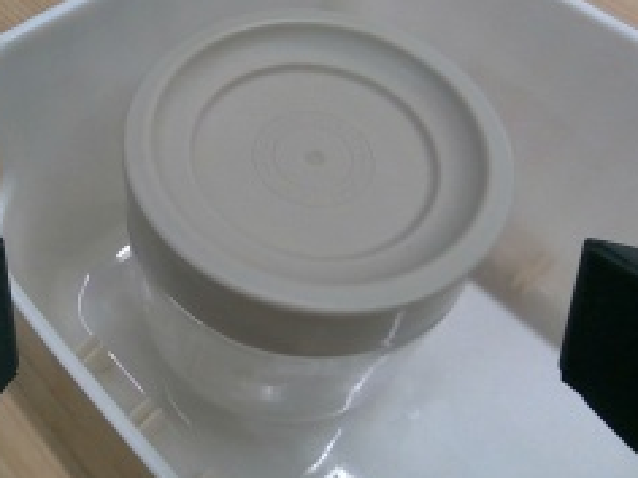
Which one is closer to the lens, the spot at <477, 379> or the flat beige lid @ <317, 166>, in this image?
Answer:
The flat beige lid @ <317, 166> is nearer.
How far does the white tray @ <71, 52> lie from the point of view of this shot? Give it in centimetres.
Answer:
I'd say 13.5 cm.
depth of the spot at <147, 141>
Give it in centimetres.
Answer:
Roughly 11.3 cm from the viewpoint.
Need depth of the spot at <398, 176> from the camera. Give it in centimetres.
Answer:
That's 12.5 cm.
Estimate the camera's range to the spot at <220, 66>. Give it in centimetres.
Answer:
Maybe 13.1 cm.
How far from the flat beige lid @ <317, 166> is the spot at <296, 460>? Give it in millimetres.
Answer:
About 93 mm, straight-line.
